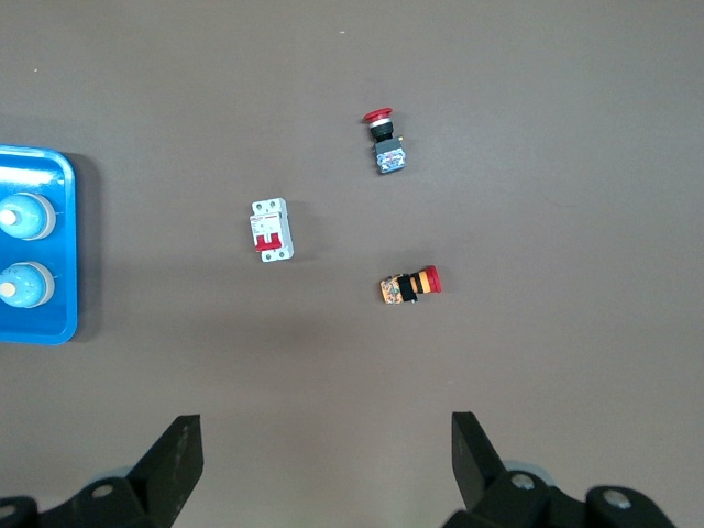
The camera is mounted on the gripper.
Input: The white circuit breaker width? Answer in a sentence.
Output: The white circuit breaker measures 4.7 centimeters across.
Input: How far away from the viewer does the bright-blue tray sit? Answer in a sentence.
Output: The picture puts the bright-blue tray at a depth of 57.2 centimeters.
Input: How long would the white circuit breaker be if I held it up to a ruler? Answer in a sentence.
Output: The physical length of the white circuit breaker comes to roughly 7.6 centimeters.
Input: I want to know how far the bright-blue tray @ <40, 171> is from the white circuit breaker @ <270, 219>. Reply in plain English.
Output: Straight-line distance, the bright-blue tray @ <40, 171> to the white circuit breaker @ <270, 219>: 33.7 centimeters.
